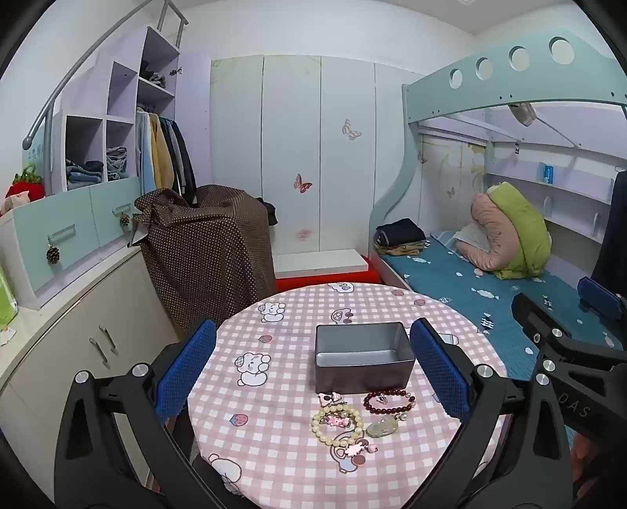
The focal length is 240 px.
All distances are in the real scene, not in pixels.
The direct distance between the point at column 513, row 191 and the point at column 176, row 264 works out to 200.3 cm.
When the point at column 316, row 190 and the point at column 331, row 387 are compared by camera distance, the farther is the point at column 316, row 190.
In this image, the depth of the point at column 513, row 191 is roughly 116.5 cm.
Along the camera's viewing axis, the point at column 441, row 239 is 172.1 cm out.
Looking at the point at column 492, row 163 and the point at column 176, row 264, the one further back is the point at column 492, row 163.
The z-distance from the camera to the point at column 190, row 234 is 86.6 cm.
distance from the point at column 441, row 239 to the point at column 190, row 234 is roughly 173.3 cm
